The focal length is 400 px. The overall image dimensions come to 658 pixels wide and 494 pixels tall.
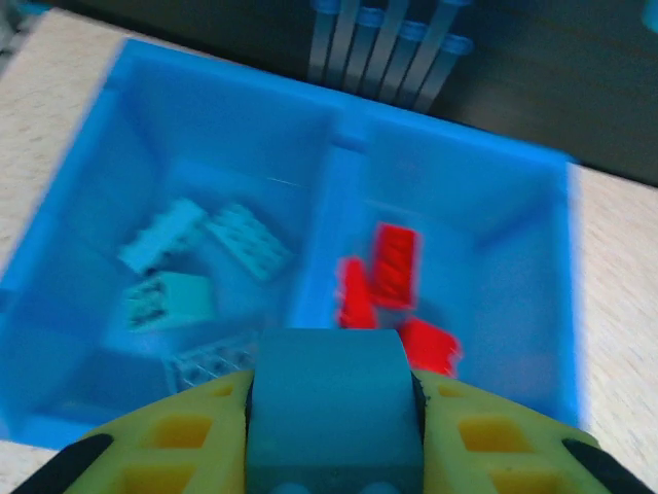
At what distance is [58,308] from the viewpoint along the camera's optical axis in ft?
0.74

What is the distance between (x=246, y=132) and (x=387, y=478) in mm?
266

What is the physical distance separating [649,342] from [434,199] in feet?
0.79

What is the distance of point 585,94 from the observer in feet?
1.14

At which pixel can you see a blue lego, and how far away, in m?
(334, 413), 0.072 m

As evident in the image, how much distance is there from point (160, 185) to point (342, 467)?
307mm

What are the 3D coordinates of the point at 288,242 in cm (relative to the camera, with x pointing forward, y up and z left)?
(32.9, 0.3, 3.3)

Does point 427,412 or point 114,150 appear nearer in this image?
point 427,412

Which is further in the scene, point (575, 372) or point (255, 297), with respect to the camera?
point (255, 297)

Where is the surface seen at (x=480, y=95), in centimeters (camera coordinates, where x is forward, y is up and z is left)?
(37.3, 14.2, -14.2)

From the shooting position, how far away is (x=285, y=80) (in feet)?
0.84

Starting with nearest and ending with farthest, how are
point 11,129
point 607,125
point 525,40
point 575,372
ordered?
point 575,372, point 525,40, point 11,129, point 607,125

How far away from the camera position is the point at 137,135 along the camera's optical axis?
271 millimetres

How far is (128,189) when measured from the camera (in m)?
0.28

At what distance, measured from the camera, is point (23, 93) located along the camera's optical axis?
0.35m

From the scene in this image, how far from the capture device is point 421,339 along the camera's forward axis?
0.950ft

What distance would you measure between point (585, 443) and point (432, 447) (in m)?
0.02

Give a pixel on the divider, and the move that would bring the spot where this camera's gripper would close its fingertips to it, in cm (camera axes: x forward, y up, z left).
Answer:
(327, 237), offset (12.9, 3.9, 0.2)

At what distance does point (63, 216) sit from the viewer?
0.696 feet
